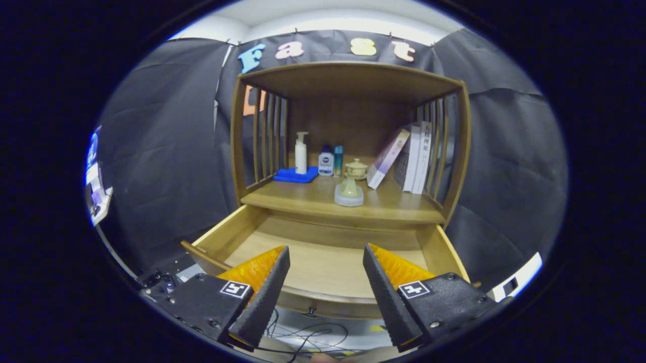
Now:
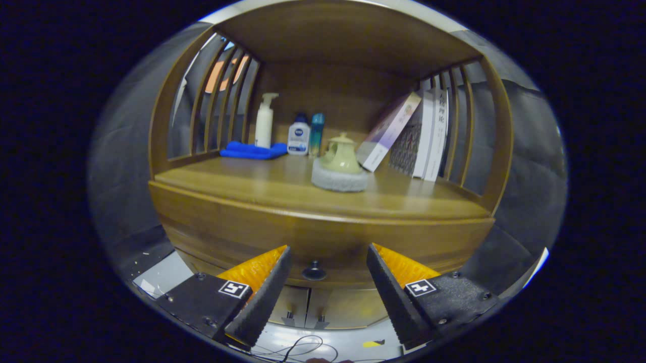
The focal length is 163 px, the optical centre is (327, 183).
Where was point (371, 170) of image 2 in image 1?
[374, 188]
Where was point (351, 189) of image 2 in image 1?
[354, 205]
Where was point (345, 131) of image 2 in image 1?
[359, 157]
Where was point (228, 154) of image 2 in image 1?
[279, 178]
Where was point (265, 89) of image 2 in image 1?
[297, 124]
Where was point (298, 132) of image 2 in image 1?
[325, 160]
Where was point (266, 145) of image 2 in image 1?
[304, 172]
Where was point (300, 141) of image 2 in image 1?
[327, 166]
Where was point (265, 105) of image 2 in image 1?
[300, 141]
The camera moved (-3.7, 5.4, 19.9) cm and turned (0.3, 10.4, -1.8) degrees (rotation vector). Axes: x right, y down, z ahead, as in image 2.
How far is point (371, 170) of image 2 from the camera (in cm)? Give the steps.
Same point in image 1: (374, 188)
Lens distortion: small
Corrected for the turn = (374, 188) rotated by (-0.3, -10.4, 1.8) degrees = (343, 190)
Shift in x = 343 − 371 = -28 px
Pixels from centre = 343 − 327 = 16 px
Depth = (focal length × move right − pixels from centre × move ahead) ÷ shift = (163 × (-3.7) − 16 × 19.9) ÷ (-28) = (-603.1 − 318.4) ÷ (-28) = -921.5 ÷ (-28) = 32.9 cm
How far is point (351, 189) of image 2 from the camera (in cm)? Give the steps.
Same point in image 1: (354, 205)
Lens distortion: small
Corrected for the turn = (354, 205) rotated by (-0.3, -10.4, 1.8) degrees = (323, 206)
Shift in x = 323 − 351 = -28 px
Pixels from centre = 323 − 327 = -4 px
Depth = (focal length × move right − pixels from centre × move ahead) ÷ shift = (163 × (-3.7) − (-4) × 19.9) ÷ (-28) = (-603.1 − (-79.6)) ÷ (-28) = -523.5 ÷ (-28) = 18.7 cm
